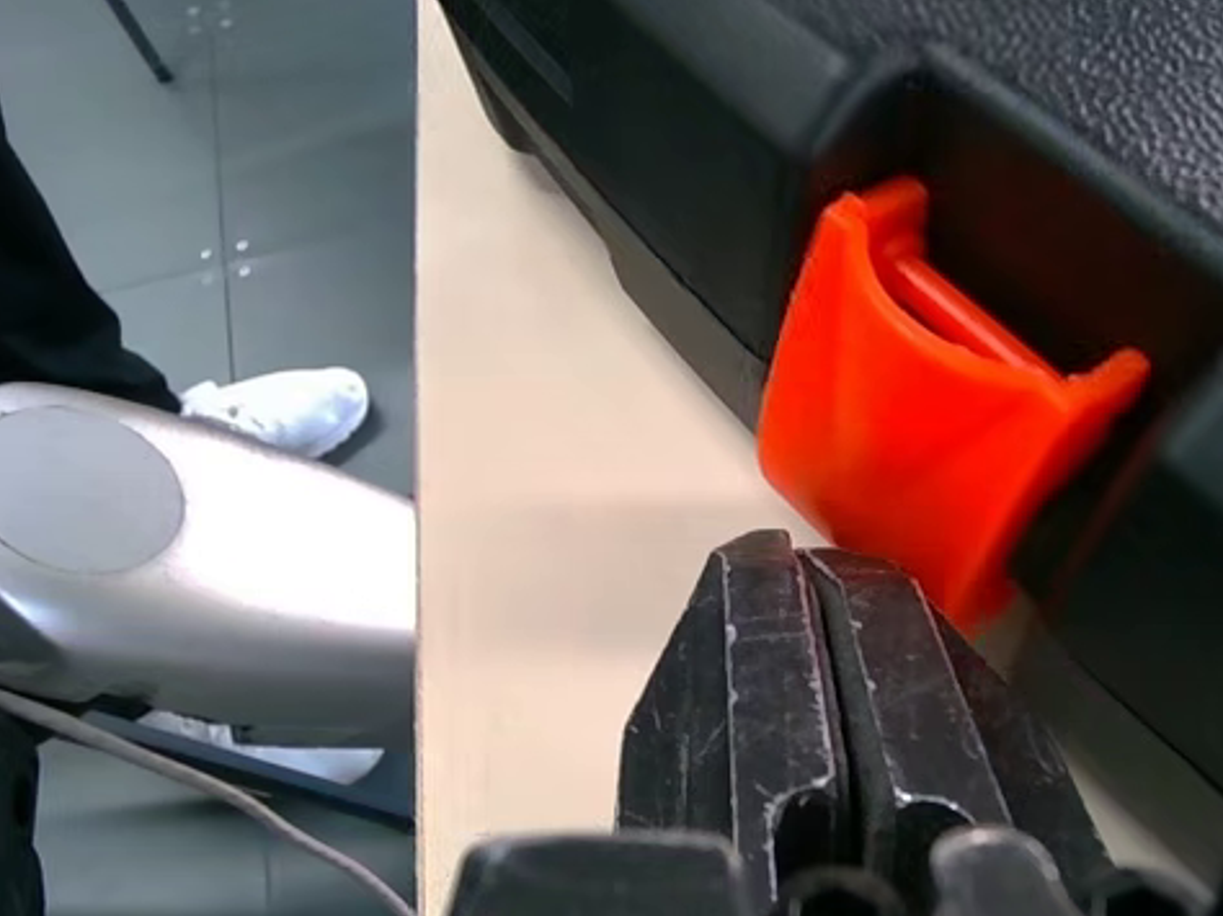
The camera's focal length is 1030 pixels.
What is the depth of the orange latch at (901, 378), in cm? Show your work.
Physical size ≈ 2.7 cm
Endpoints: (791, 303), (1059, 486)
Size in the image = √((1059 − 791)² + (486 − 303)²) = 325 px
Distance from the camera = focal length × physical size ÷ size in the image = 1030 × 2.7 ÷ 325 = 8.6 cm
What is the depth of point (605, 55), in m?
0.101
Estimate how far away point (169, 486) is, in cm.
29.5
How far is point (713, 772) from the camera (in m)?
0.063
